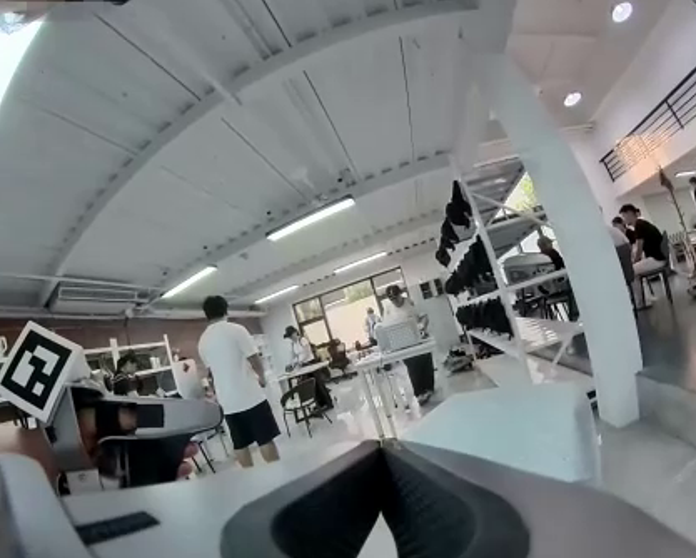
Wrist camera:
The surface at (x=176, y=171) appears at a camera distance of 2.21 m.
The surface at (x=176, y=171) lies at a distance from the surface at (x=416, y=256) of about 4.05 m.
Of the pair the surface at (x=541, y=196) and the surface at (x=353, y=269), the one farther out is the surface at (x=353, y=269).
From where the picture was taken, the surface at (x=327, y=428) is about 2.93 m away.
